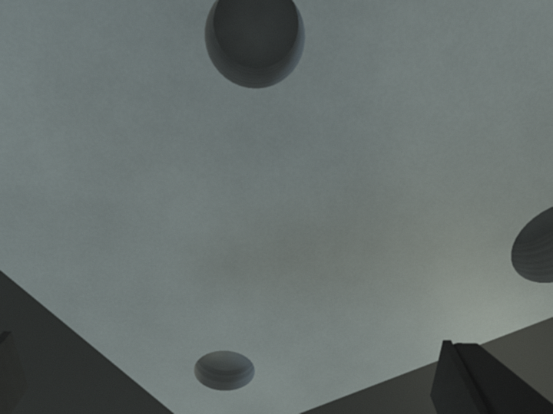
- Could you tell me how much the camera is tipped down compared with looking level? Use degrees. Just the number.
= 59
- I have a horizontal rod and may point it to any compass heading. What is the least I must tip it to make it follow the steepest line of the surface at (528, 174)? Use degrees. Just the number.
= 0
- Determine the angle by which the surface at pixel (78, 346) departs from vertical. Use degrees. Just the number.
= 90
